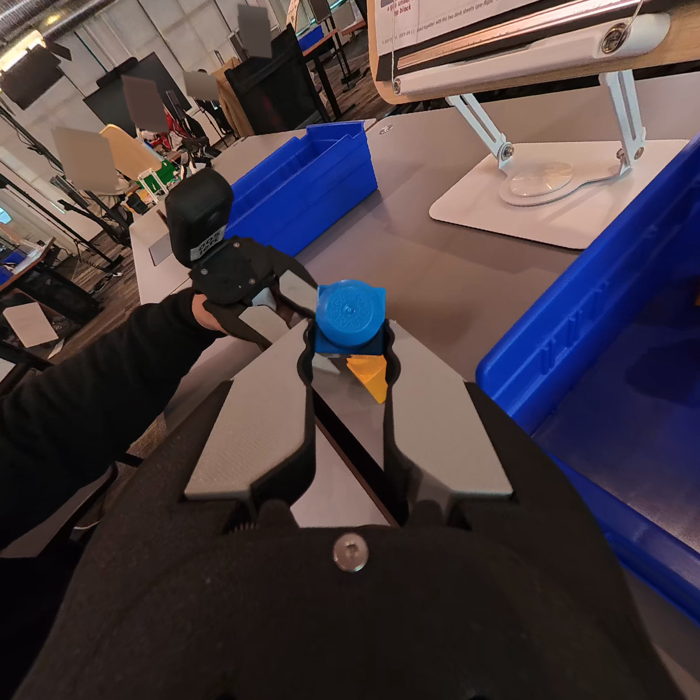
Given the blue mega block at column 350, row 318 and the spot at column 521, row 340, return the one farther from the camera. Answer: The spot at column 521, row 340
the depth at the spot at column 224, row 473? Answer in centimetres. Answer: ~6.6 centimetres
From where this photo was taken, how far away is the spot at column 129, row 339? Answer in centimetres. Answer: ~33.5 centimetres
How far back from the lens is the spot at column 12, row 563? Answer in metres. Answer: ~0.330 metres
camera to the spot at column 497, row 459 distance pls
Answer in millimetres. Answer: ~70 millimetres
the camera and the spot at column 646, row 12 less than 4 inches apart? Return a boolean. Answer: False
